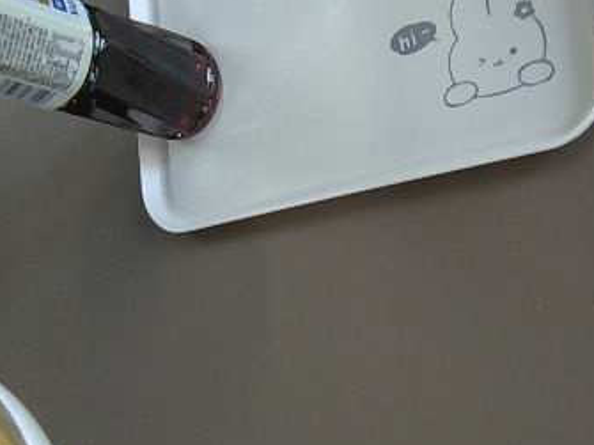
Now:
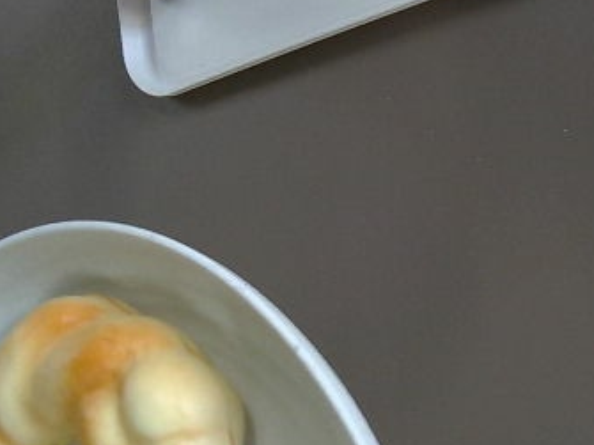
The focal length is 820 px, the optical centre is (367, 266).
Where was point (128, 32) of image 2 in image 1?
[147, 169]
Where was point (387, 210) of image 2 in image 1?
[376, 360]
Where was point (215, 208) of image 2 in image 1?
[219, 338]
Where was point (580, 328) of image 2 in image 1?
out of view
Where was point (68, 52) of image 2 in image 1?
[89, 176]
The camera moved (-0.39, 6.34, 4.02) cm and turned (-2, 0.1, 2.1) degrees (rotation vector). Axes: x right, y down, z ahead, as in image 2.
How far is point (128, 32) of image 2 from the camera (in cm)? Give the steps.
Match in image 1: (147, 169)
Lens distortion: small
Corrected for the turn = (147, 169) rotated by (2, -0.1, -2.1) degrees = (141, 148)
Shift in y = 148 − 32 = 116 px
Pixels from centre = 148 − 266 = -118 px
Depth = (focal length × move down − pixels from centre × move ahead) ÷ shift = (820 × 6.34 − (-118) × 4.02) ÷ 116 = (5198.8 − (-474.36)) ÷ 116 = 5673.16 ÷ 116 = 48.9 cm
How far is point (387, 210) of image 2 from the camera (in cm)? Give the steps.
Match in image 1: (376, 360)
Lens distortion: small
Corrected for the turn = (376, 360) rotated by (2, -0.1, -2.1) degrees = (377, 331)
Shift in y = 331 − 210 = 121 px
Pixels from centre = 331 − 266 = 65 px
Depth = (focal length × move down − pixels from centre × move ahead) ÷ shift = (820 × 6.34 − 65 × 4.02) ÷ 121 = (5198.8 − 261.3) ÷ 121 = 4937.5 ÷ 121 = 40.8 cm
